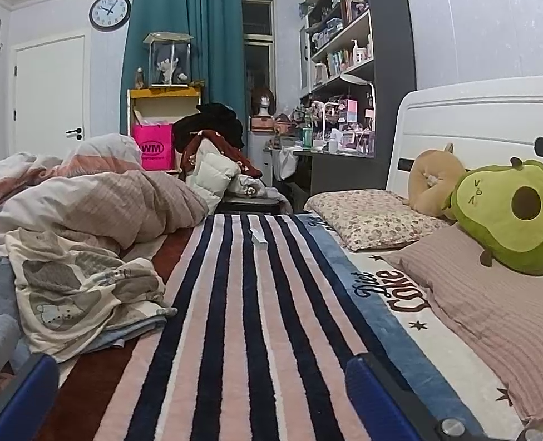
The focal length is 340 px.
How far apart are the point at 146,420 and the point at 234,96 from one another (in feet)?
9.66

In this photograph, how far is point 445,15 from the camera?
4.152 ft

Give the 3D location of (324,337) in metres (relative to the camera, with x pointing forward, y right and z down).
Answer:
(0.556, 0.096, 0.196)

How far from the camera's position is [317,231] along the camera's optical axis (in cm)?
123.8

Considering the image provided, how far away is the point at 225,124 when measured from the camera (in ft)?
7.36

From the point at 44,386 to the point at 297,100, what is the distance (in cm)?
329.6

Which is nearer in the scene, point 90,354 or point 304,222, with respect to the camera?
point 90,354

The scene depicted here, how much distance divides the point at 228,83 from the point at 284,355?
2839 mm

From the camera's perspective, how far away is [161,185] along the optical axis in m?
0.98

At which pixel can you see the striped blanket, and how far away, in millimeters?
[239, 381], 418 millimeters

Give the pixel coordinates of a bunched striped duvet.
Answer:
(72, 209)

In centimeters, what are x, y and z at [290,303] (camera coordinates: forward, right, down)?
(68.2, 4.1, 16.7)

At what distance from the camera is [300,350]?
1.676 feet

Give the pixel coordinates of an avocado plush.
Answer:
(516, 214)

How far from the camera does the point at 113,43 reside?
8.972 feet

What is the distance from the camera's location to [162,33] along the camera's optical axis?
2.48 m

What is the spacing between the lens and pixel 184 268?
830 millimetres

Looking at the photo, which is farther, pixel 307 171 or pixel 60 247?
pixel 307 171

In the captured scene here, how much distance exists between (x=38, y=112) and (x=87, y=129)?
1.982 feet

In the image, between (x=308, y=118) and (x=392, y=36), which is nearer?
(x=392, y=36)

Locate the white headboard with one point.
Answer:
(528,115)
